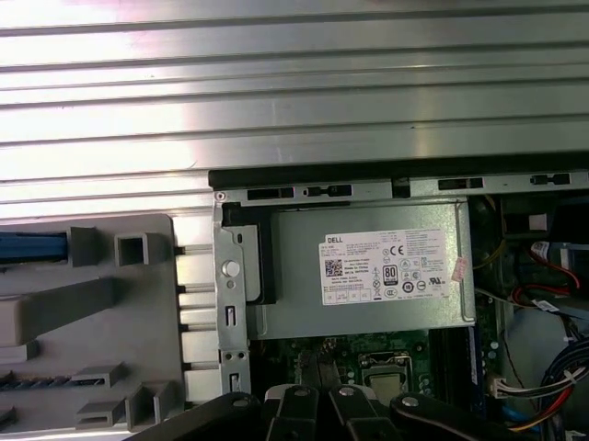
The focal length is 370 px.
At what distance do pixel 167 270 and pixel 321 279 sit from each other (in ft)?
0.689

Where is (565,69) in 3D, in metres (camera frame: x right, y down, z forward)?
(0.291, -0.167, 0.387)

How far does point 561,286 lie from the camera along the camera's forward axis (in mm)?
306

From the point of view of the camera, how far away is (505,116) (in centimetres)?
38.5

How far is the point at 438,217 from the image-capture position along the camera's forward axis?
0.221 meters

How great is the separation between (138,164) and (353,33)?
266 mm

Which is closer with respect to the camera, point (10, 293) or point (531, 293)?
point (531, 293)

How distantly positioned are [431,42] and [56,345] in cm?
50.1

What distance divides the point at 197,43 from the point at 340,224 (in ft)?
0.924

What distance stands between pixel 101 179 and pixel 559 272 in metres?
0.440

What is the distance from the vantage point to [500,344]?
36.2 cm

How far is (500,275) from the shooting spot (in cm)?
36.7

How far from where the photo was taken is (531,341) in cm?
36.5

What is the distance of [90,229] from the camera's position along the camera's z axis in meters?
0.360

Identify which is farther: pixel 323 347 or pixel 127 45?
pixel 127 45

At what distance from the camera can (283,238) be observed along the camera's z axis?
0.716 ft

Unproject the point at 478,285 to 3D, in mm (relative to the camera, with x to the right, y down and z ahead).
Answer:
(184, 61, 364)

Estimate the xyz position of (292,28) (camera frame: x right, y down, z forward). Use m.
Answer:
(-0.003, -0.207, 0.383)

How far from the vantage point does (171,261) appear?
371 millimetres

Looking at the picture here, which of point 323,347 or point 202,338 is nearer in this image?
point 323,347

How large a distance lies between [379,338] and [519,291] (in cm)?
13.5
